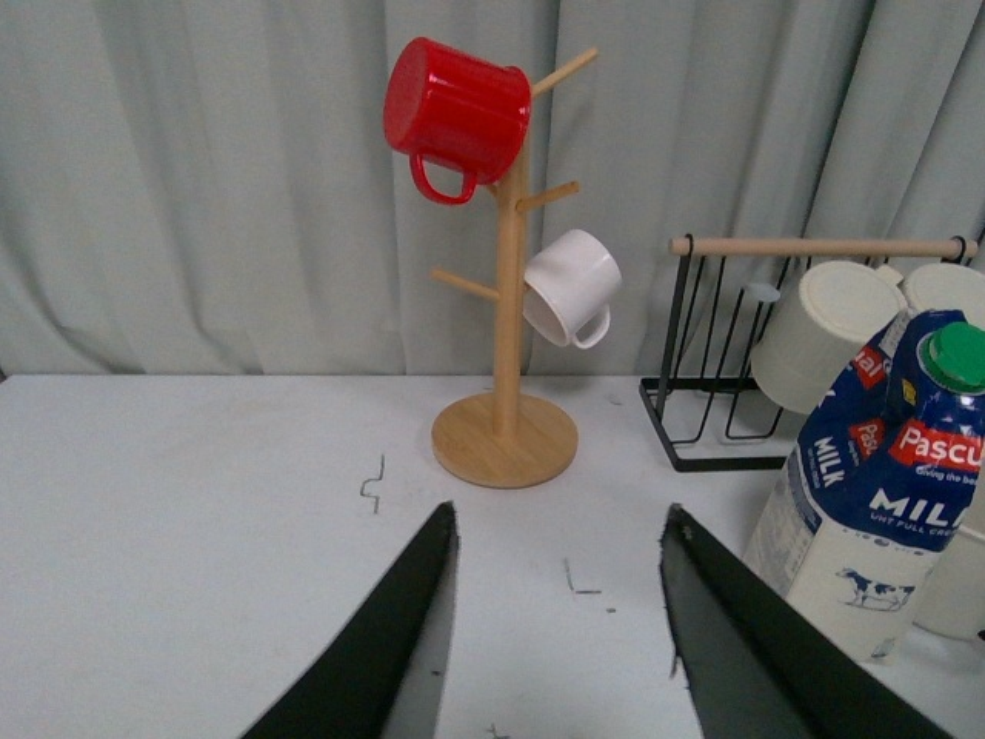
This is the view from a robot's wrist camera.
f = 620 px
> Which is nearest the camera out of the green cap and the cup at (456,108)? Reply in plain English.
Of the cup at (456,108) and the green cap, the one nearer the lens is the green cap.
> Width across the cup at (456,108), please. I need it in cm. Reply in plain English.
The span of the cup at (456,108) from edge to edge is 8.9 centimetres.
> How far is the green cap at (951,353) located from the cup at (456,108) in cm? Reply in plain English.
The distance from the green cap at (951,353) to the cup at (456,108) is 27.9 centimetres.
